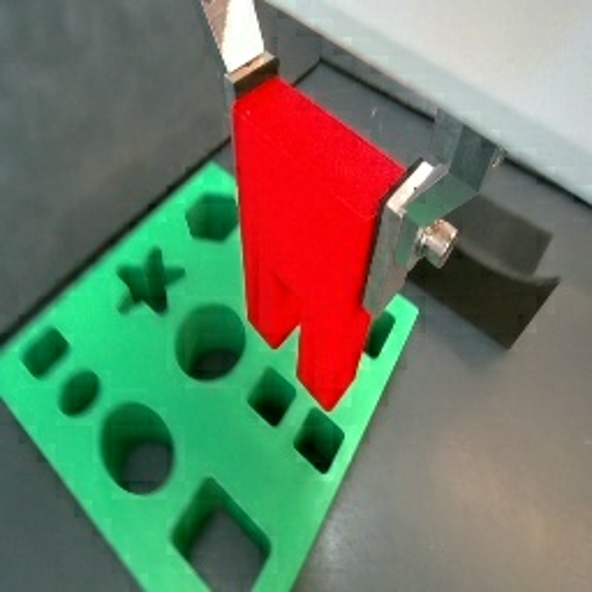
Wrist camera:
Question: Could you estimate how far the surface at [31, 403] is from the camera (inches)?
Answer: 9.3

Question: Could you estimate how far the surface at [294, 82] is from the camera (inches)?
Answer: 21.7

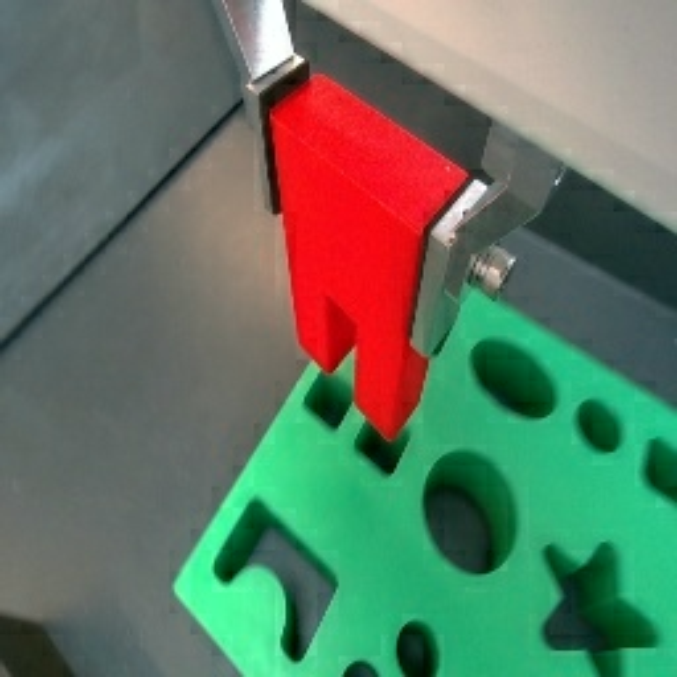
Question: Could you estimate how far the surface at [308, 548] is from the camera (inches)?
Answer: 9.1

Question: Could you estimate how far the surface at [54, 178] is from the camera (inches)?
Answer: 14.8

